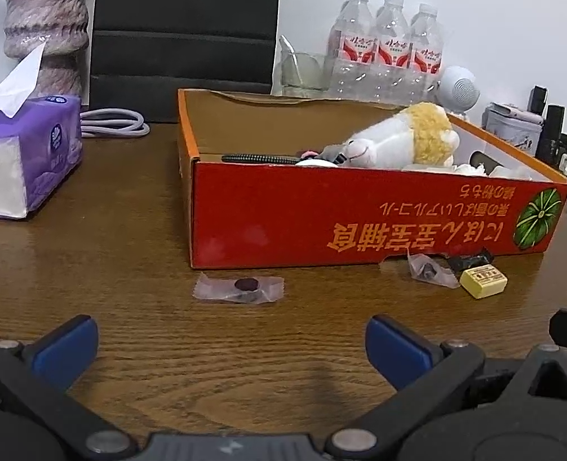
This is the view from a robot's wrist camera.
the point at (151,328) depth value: 20.7 centimetres
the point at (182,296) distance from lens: 23.3 centimetres
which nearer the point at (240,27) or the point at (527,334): the point at (527,334)
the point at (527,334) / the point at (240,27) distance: 49.2 centimetres
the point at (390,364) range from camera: 12.4 centimetres
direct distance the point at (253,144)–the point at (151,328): 29.2 centimetres
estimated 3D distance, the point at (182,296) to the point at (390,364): 14.2 centimetres
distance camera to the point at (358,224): 26.7 centimetres
